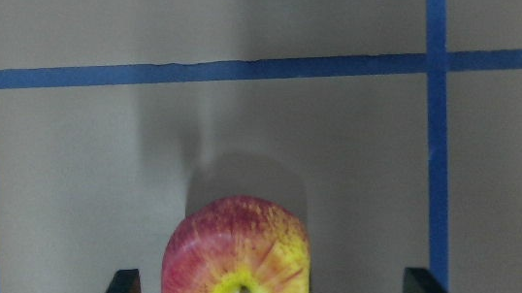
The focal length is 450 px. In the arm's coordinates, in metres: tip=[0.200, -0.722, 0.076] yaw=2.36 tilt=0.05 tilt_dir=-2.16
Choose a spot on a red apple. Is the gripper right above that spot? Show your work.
Red apple: at (235, 269)
Spot straight below the gripper: (271, 258)
Error right in the picture ≈ -0.014 m
Error up in the picture ≈ -0.004 m
Picture right, in the arm's axes = (cos(yaw), sin(yaw)) = (cos(2.36), sin(2.36)) = (-0.710, 0.704)
Picture up, in the arm's axes = (-sin(yaw), cos(yaw)) = (-0.704, -0.710)
Move = error right × picture right + error up × picture up = -0.014 × (-0.710, 0.704) + (-0.004) × (-0.704, -0.710) = (0.013, -0.007) m
Goal = tip + move = (0.200, -0.722) + (0.013, -0.007) = (0.213, -0.729) m
Length of the move = √(0.013² + (-0.007)²) = 0.015 m
Lined up (within 0.02 m)? 0.015 < 0.02, so yes
